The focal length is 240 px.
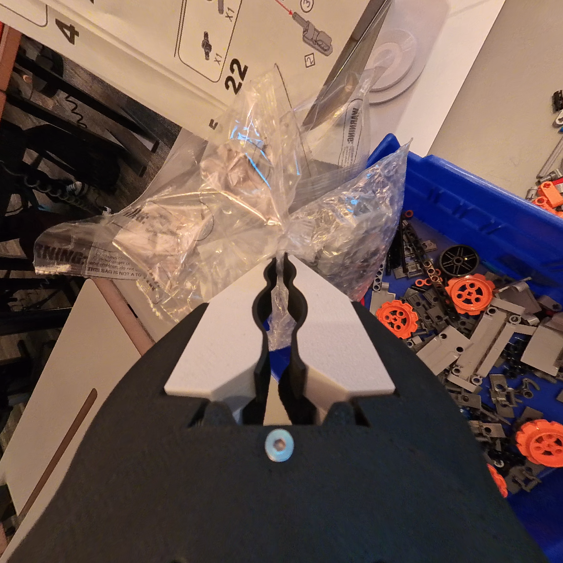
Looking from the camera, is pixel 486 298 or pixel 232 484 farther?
pixel 486 298

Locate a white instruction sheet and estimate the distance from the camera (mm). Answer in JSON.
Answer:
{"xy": [171, 39], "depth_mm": 150}

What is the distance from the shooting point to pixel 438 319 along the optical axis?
0.24 metres

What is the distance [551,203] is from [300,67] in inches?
9.36

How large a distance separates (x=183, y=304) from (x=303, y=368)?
5.04 inches

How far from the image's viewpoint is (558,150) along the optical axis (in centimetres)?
20.4

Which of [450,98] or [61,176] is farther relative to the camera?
[61,176]

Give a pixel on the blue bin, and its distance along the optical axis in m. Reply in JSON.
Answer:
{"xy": [476, 194], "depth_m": 0.159}

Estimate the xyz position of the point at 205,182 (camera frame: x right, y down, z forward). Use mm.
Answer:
(-51, -66, 158)

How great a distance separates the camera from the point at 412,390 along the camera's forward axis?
63 millimetres

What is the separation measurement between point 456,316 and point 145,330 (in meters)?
0.48

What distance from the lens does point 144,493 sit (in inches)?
1.68

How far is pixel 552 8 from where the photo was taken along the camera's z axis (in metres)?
0.21

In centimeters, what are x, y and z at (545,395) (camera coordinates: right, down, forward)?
(23.4, 10.1, 20.9)

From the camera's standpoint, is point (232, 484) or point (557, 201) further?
point (557, 201)

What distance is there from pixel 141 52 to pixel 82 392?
1.899 ft

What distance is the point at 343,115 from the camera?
0.14 metres

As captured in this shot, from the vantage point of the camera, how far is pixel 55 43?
160mm

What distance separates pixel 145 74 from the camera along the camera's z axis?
0.532 feet
